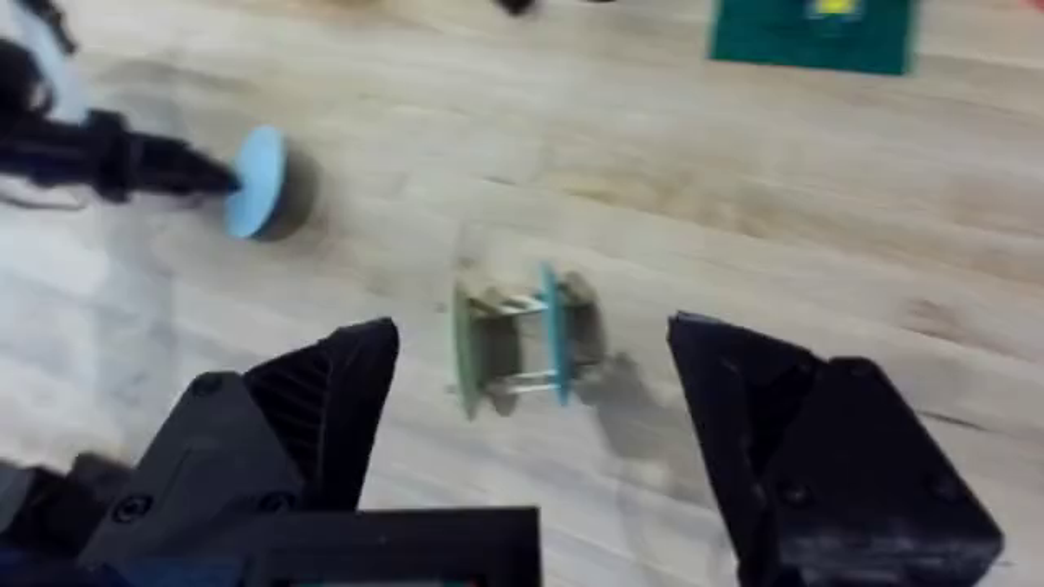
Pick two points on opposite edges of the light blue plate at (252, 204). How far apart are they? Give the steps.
Real size ≈ 11.1 cm
Edges: (243, 237), (270, 127)
Size in pixels = √((270 - 243)² + (237 - 127)²) = 113 px
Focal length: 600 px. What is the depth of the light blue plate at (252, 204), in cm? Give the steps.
Depth = focal length · real size / size in pixels = 600 · 11.1 / 113 = 58.9 cm
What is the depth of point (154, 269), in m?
0.637
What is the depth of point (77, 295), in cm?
65.6
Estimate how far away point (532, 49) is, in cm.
57.6
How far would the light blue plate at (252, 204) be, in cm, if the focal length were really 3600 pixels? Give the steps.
Depth = focal length · real size / size in pixels = 3600 · 11.1 / 113 = 353.6 cm
